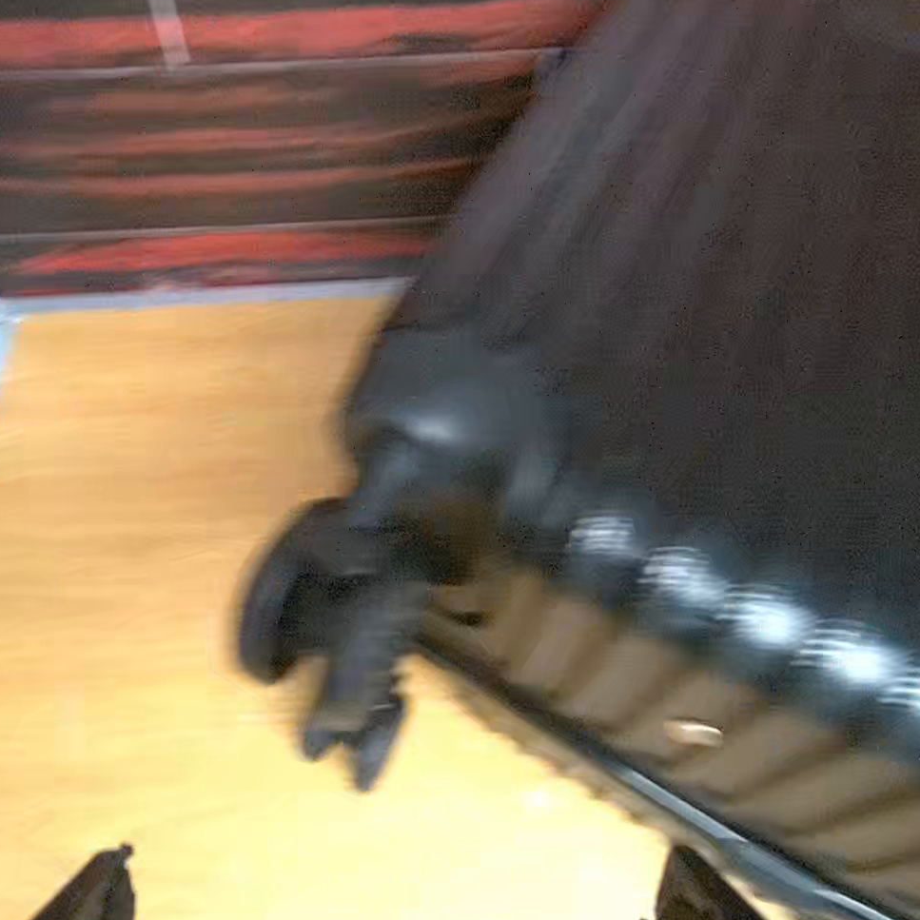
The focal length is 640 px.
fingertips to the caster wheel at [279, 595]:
11.2cm
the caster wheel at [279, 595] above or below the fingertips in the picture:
above
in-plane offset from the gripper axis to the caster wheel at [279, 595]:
2.7cm to the left, 2.5cm down
